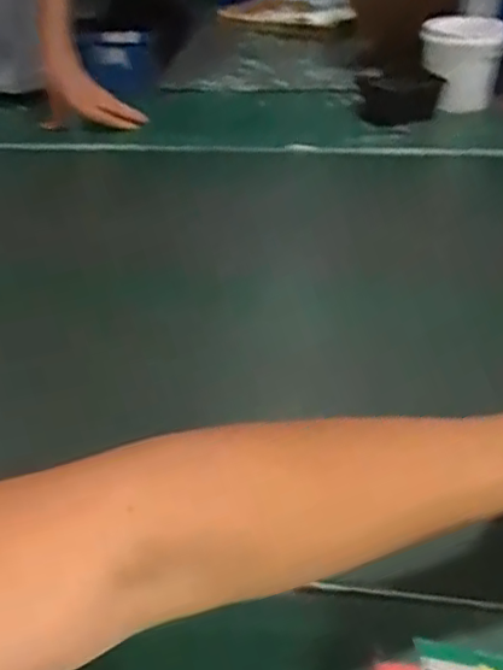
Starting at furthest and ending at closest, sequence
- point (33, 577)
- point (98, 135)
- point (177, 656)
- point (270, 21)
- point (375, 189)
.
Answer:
point (270, 21)
point (98, 135)
point (375, 189)
point (177, 656)
point (33, 577)

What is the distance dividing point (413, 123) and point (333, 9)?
0.766m

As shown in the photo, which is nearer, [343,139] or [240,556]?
[240,556]

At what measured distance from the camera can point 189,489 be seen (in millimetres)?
255

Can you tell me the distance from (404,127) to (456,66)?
125mm

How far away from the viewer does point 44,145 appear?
114.8 centimetres

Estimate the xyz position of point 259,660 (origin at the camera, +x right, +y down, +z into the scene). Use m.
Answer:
(0.005, 0.199, 0.391)

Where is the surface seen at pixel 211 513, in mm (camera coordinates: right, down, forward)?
(-16, 71, 258)

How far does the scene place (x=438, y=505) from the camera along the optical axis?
0.331 meters

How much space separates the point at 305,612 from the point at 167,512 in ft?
0.681

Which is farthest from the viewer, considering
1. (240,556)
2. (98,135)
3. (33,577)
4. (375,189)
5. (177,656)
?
(98,135)

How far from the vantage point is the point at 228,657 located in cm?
38.6

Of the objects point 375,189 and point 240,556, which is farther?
point 375,189

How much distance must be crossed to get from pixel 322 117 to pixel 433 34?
20.7 cm

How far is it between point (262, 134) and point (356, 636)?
3.203 ft

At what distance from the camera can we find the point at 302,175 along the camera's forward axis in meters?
1.019

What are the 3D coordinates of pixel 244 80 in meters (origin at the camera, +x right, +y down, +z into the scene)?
(-0.020, -0.498, 1.428)

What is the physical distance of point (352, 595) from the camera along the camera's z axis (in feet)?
1.412

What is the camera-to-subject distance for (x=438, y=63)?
1202 mm

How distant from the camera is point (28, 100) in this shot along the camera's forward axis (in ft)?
4.215

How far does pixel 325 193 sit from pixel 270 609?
0.677 metres

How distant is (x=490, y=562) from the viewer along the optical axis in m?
0.464

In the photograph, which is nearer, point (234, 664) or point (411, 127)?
point (234, 664)
